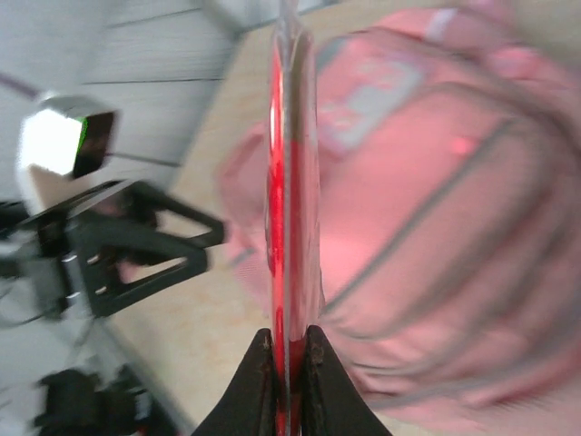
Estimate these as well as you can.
- Camera distance of the surface at (x=474, y=94) in metres? Return JSON.
- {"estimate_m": 0.302}
- How far back from the lens is the surface at (x=156, y=282) in metres? Return JSON.
- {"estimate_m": 0.203}
- camera to the surface at (x=178, y=292) distance pls
I need it in metres. Return JSON.
- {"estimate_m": 0.596}
- quick q: the surface at (x=369, y=53) farther from cam than the surface at (x=93, y=357)? Return JSON.
- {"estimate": false}
- ok so the surface at (x=360, y=334) and the surface at (x=160, y=89), which one is further away from the camera in this shot
Return JSON.
- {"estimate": "surface at (x=160, y=89)"}
- Report the point-to-point distance between the surface at (x=178, y=292) and the surface at (x=93, y=357). I need it in metres. Return JSON.
- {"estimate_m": 0.265}
